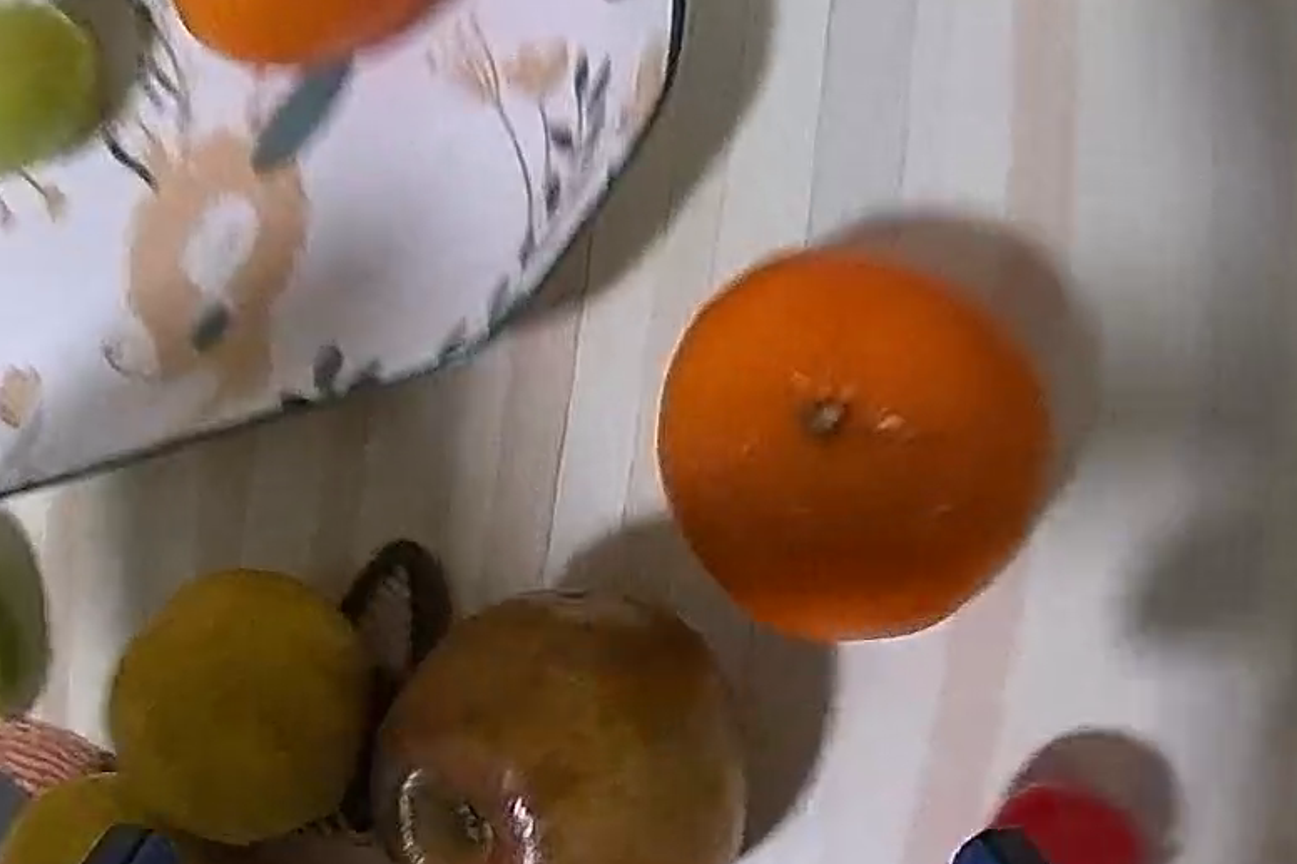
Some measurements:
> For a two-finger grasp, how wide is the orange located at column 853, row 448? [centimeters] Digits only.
5.8
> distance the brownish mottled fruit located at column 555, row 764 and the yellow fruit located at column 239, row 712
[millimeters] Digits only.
71
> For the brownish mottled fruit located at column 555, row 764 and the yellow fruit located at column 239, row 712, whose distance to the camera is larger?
yellow fruit
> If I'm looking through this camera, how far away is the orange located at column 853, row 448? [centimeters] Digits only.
13.6
